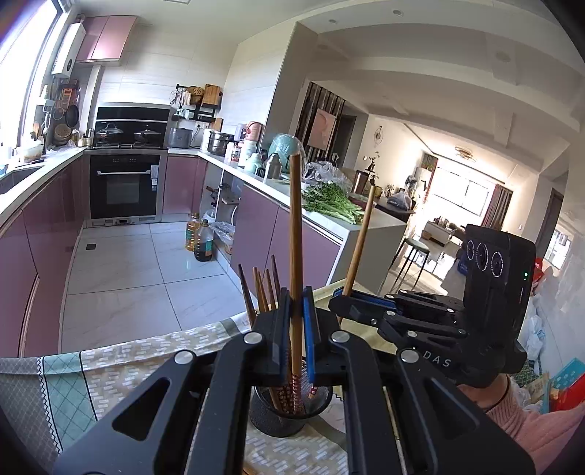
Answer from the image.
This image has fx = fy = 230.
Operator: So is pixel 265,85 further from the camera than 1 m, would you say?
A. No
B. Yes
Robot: B
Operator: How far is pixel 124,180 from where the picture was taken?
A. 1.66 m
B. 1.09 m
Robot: A
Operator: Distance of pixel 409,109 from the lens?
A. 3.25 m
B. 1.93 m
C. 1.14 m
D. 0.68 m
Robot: A
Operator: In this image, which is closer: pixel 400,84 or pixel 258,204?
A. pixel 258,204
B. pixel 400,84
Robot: A
